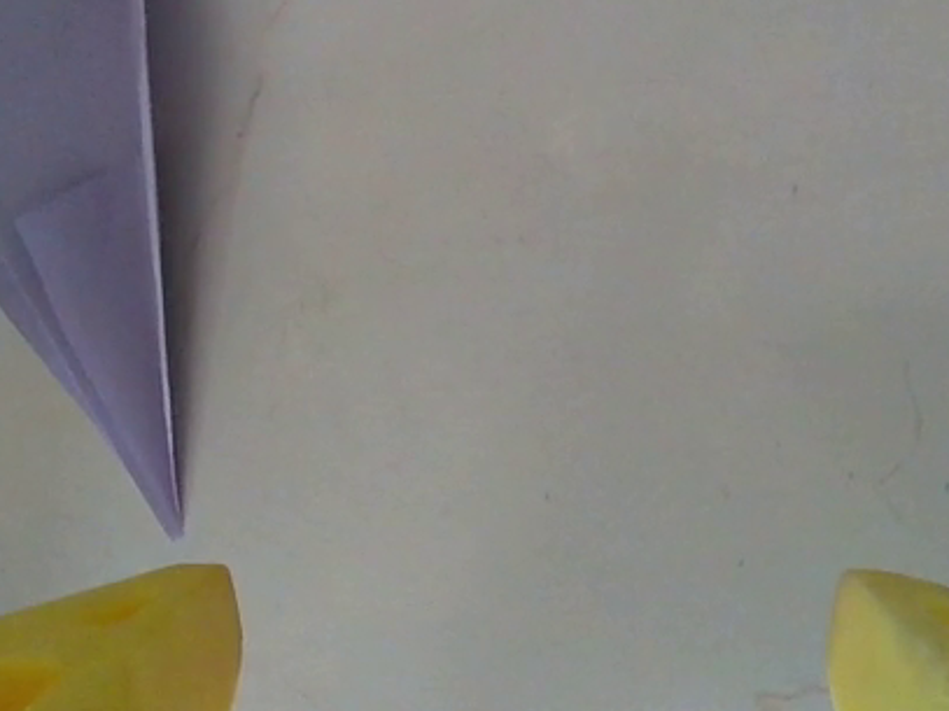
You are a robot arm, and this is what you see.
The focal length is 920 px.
Sideways and up-down adjustment to point the claw at the paper plane at <17, 75> (centimetres)? Positive means right and down.
-12.6, -1.8

Is the gripper going to be short of the paper plane at <17, 75> even after moving 30cm in the direction it points?
no

